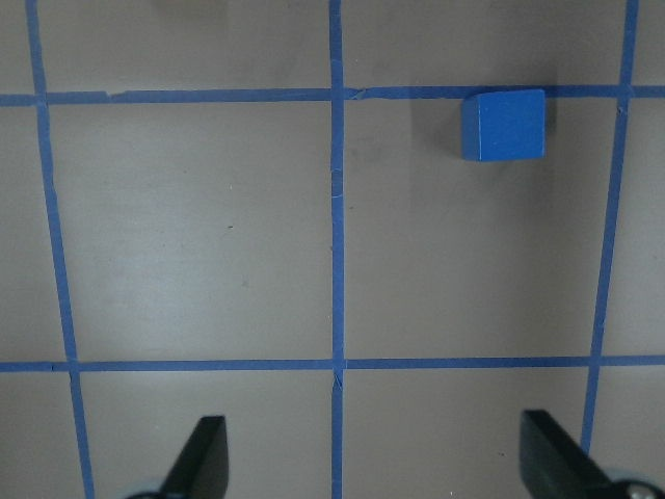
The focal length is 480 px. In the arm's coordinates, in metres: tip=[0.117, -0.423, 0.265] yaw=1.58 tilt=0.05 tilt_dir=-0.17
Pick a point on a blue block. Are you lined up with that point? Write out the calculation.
Blue block: pixel (502, 122)
Going straight down, the gripper lands at: (351, 271)
Gap right in the picture ~ 0.111 m
Gap up in the picture ~ 0.122 m
Picture right, in the arm's axes = (cos(yaw), sin(yaw)) = (cos(1.58), sin(1.58)) = (-0.009, 1.000)
Picture up, in the arm's axes = (-sin(yaw), cos(yaw)) = (-1.000, -0.009)
Move = gap right * picture right + gap up * picture up = 0.111 * (-0.009, 1.000) + 0.122 * (-1.000, -0.009) = (-0.123, 0.110) m
New position = tip + move = (0.117, -0.423) + (-0.123, 0.110) = (-0.006, -0.313) m
Distance to move = sqrt((-0.123)**2 + 0.110**2) = 0.165 m
Lined up (within 0.02 m)? 0.165 >= 0.02, so no
